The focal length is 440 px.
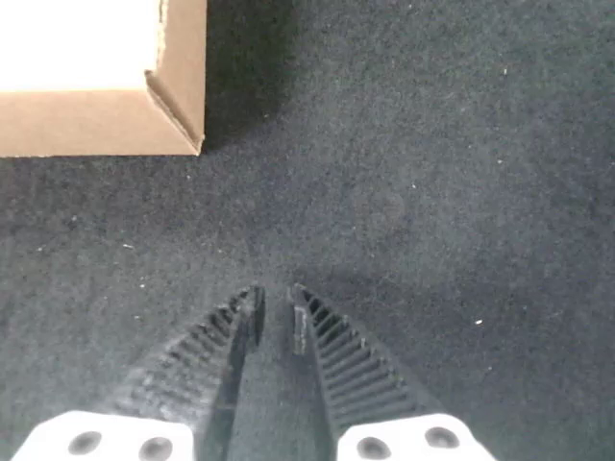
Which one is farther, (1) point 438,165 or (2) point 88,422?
(1) point 438,165

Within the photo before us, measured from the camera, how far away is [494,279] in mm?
142

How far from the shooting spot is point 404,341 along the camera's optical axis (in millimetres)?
141

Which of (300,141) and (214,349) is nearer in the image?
(214,349)

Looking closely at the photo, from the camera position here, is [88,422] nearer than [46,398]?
Yes

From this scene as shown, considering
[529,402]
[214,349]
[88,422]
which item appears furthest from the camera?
[529,402]

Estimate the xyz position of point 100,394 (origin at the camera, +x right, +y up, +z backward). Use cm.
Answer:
(-6.4, -5.4, -14.0)

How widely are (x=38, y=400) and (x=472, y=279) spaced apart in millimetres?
144

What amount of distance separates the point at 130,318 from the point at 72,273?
0.024 meters

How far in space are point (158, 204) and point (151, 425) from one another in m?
0.085

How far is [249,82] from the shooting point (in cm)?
14.9

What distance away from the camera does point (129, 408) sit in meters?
0.082

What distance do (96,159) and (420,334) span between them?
0.398 feet

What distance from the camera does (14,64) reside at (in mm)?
92

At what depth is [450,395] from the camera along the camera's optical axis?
0.139 meters

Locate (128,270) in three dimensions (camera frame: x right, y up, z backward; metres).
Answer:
(-0.057, -0.015, -0.144)

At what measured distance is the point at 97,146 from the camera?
0.134 m

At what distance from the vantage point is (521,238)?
0.143 metres

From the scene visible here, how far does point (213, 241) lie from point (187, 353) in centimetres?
5.4

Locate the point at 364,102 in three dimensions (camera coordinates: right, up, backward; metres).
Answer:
(0.021, 0.042, -0.149)

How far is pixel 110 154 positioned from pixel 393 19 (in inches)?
4.18

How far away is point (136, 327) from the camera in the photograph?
14.2 centimetres

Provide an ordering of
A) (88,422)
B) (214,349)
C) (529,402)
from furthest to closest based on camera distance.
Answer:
(529,402), (214,349), (88,422)
